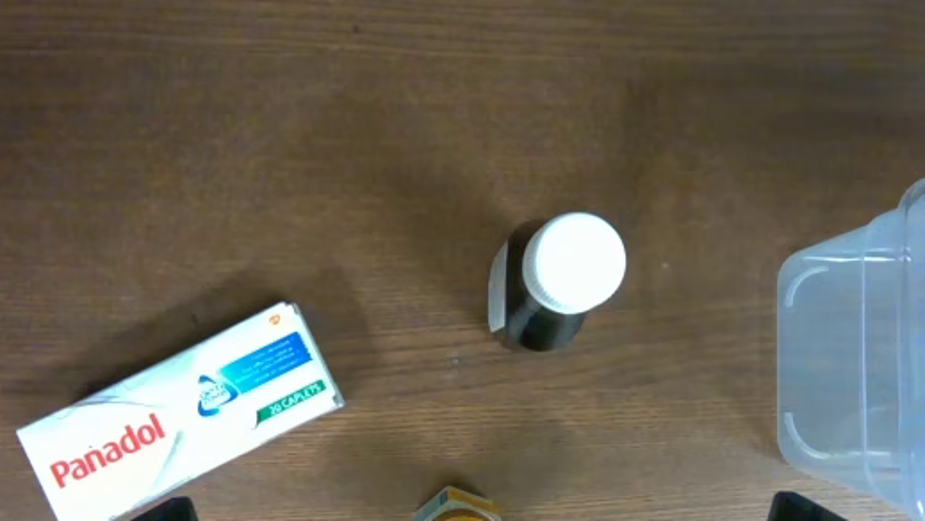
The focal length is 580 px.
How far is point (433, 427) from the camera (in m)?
0.28
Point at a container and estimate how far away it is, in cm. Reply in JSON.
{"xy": [916, 341], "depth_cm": 20.8}
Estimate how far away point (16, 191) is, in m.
0.27
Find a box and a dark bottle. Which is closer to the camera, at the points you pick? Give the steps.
Box: at (116, 448), depth ≈ 23.6 cm
Dark bottle: at (560, 259), depth ≈ 17.8 cm
Depths: 17.8 < 23.6
Answer: dark bottle
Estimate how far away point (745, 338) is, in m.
0.30
